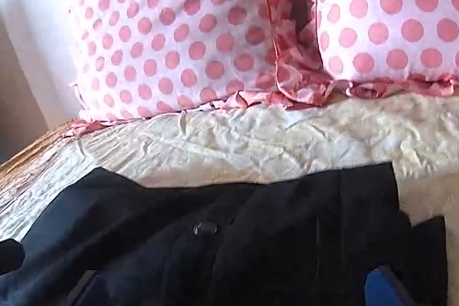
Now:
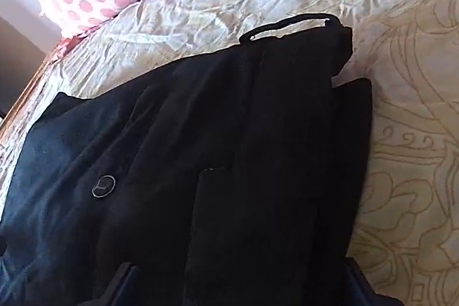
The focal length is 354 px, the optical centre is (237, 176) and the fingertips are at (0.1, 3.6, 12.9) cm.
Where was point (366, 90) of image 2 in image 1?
[441, 225]
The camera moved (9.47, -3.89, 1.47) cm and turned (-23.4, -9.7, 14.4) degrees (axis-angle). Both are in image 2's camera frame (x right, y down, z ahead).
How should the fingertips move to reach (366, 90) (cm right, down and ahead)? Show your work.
In image 1: (441, 225)
Lens distortion: too large to triangulate
Estimated depth ~ 14.1 cm
Right of the camera ~ 5.5 cm
Down from the camera ~ -3.6 cm
Offset = (right, down, depth) - fingertips = (5.5, -3.6, 14.1) - (0.1, 3.6, 12.9) = (5.4, -7.2, 1.2) cm
If I closed now, would that point be between the fingertips? no
